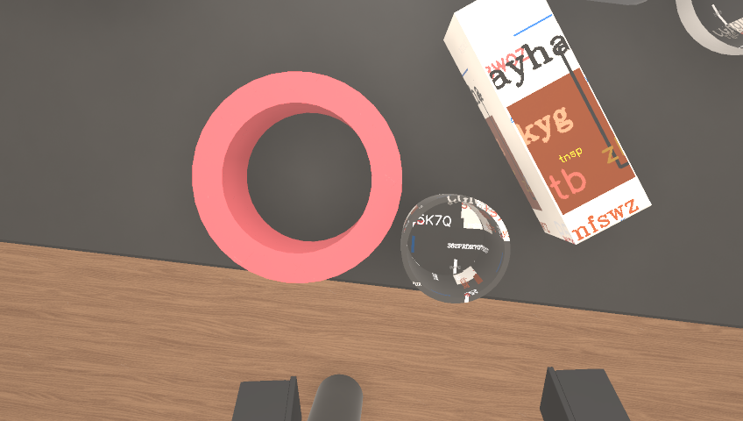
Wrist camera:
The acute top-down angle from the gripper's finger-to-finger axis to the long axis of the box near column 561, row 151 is 63 deg.
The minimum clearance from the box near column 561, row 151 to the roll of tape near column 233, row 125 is 5 centimeters.
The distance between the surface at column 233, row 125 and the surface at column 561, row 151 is 16 centimeters.
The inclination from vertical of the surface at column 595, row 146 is 90 deg.
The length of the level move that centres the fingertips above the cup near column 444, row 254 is 3 centimeters.
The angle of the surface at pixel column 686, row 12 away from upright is 0 deg.
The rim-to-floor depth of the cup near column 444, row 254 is 5 centimeters.
